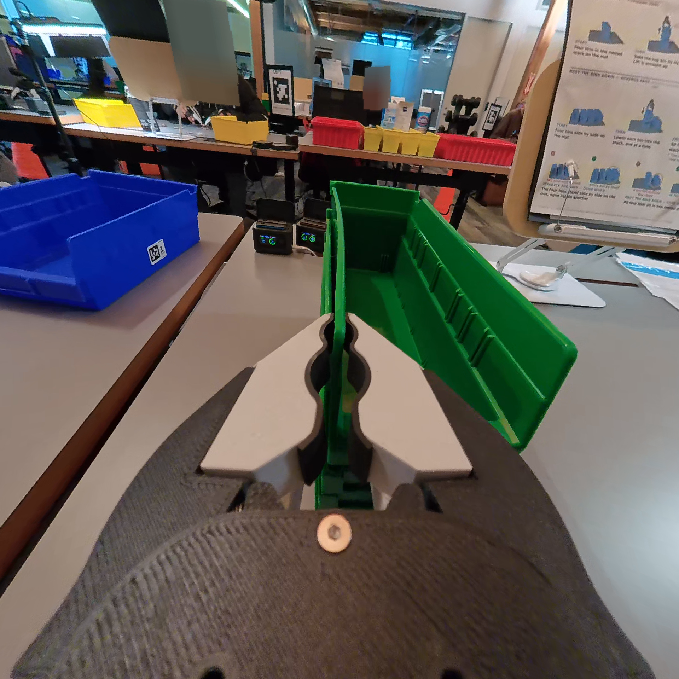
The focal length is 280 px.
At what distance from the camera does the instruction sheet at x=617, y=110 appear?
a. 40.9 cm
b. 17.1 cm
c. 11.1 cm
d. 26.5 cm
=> a
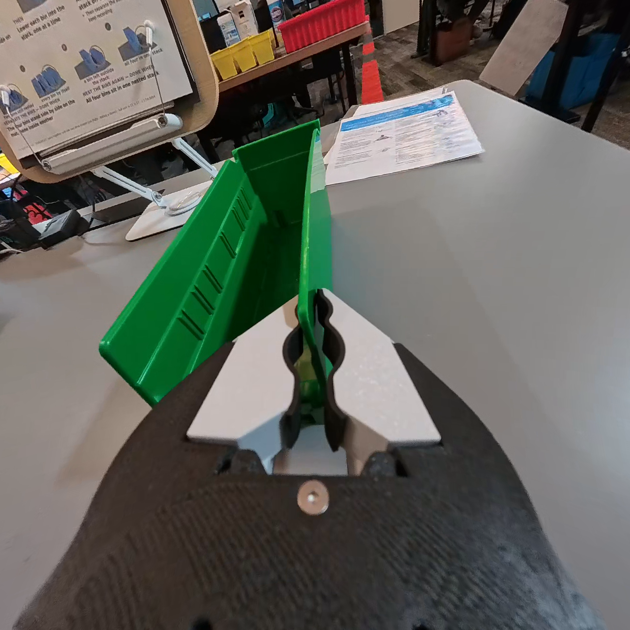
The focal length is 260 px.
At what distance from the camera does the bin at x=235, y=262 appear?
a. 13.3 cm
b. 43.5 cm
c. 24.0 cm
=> c
